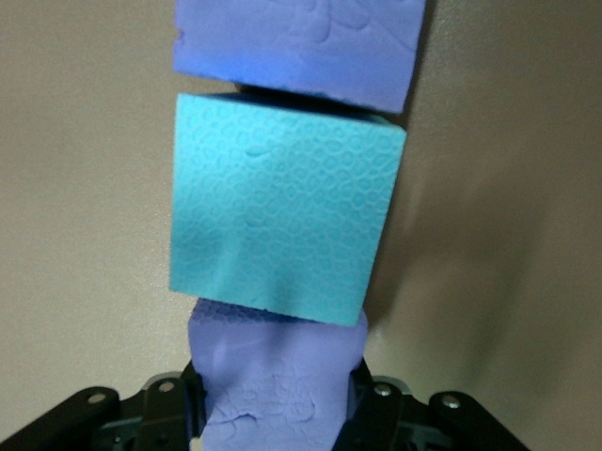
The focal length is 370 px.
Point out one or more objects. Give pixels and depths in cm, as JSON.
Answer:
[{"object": "purple block", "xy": [277, 395], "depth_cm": 13.1}]

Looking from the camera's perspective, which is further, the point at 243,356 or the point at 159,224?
the point at 159,224

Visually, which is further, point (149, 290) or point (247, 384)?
point (149, 290)

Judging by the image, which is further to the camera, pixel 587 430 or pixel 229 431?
pixel 587 430

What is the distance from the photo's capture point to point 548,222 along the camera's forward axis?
0.522 ft

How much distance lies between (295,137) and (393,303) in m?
0.110

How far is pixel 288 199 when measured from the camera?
102mm

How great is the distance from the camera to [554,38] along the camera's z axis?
13.4 centimetres

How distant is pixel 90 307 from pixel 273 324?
0.379 feet

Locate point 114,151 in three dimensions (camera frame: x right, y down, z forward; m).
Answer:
(-0.081, -0.033, 0.155)

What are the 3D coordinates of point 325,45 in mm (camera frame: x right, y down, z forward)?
(5, -45, 88)

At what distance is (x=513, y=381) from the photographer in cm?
18.9

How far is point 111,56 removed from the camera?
0.142 meters

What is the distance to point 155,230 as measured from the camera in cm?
16.8

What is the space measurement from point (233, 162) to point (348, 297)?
2.07 inches

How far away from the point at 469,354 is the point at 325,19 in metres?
0.171

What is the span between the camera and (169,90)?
14.6 cm

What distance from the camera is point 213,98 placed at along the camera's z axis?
96mm
